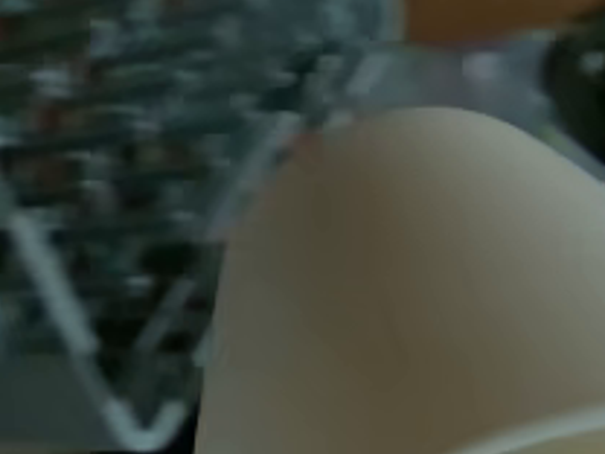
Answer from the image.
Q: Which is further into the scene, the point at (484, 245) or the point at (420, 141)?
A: The point at (420, 141).
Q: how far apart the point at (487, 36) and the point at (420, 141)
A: 83.7 centimetres.
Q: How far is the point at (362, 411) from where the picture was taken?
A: 7.5 centimetres.
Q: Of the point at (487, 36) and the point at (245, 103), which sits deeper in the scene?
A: The point at (487, 36).
